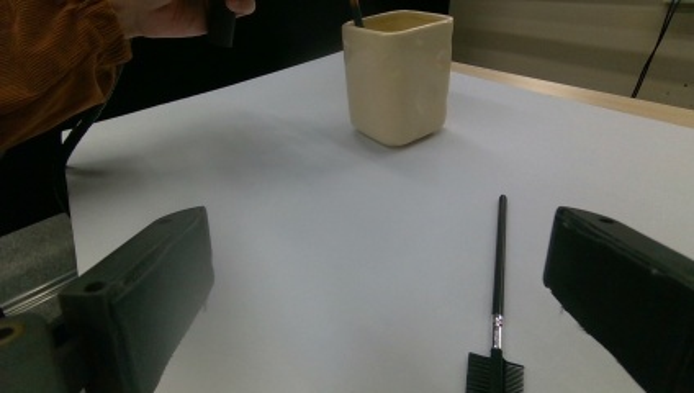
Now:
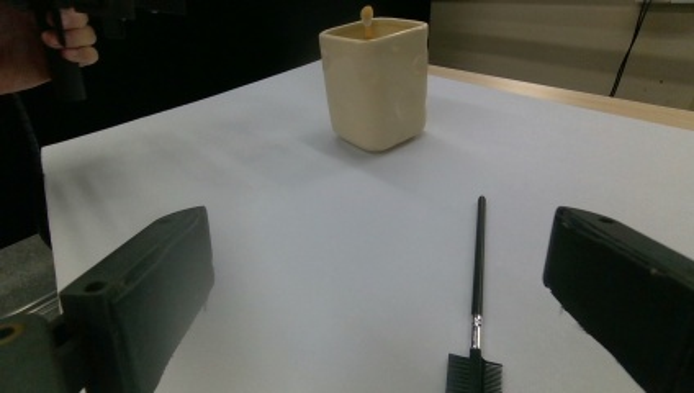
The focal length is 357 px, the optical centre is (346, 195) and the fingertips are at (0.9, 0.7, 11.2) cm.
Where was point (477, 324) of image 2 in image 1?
[498, 324]
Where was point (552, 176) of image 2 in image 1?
[574, 175]
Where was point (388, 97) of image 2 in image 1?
[410, 91]
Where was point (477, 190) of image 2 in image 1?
[497, 189]
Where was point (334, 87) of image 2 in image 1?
[355, 80]
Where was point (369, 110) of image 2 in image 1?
[390, 104]
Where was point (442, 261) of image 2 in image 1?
[462, 259]
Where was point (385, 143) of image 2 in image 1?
[404, 138]
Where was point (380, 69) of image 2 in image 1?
[403, 63]
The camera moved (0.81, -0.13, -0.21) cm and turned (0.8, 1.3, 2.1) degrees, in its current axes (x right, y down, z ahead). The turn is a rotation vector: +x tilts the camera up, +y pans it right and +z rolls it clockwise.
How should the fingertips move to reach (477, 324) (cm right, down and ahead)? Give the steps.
Match in image 1: (498, 324)
Lens distortion: small
Without the rotation = (498, 324) rotated by (-0.8, -1.3, -2.1) degrees = (494, 323)
Parallax in x = 494 - 477 = 17 px
Pixels from centre = 494 - 346 = 148 px
Depth = (focal length * move right - pixels from centre * move ahead) / parallax = (357 * 0.81 - 148 * (-0.21)) / 17 = (289.17 - (-31.08)) / 17 = 320.25 / 17 = 18.8 cm
Right of the camera = (x - centre x) * depth / focal length = (477 - 346) * 18.8 / 357 = 6.9 cm
Down from the camera = (y - centre y) * depth / focal length = (324 - 195) * 18.8 / 357 = 6.8 cm
From the fingertips = (right, down, depth) - fingertips = (6.9, 6.8, 18.8) - (0.9, 0.7, 11.2) = (6.0, 6.1, 7.6) cm
Between the fingers? no
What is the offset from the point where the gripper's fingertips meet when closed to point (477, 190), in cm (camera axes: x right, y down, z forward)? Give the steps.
Match in image 1: (497, 189)
Lens distortion: small, but the parallax is too slight for a reliable depth
Depth: about 29.0 cm
Right of the camera = (x - centre x) * depth / focal length = (477 - 346) * 29.0 / 357 = 10.6 cm
Down from the camera = (y - centre y) * depth / focal length = (190 - 195) * 29.0 / 357 = -0.4 cm
From the fingertips = (right, down, depth) - fingertips = (10.6, -0.4, 29.0) - (0.9, 0.7, 11.2) = (9.7, -1.1, 17.8) cm
Between the fingers? no
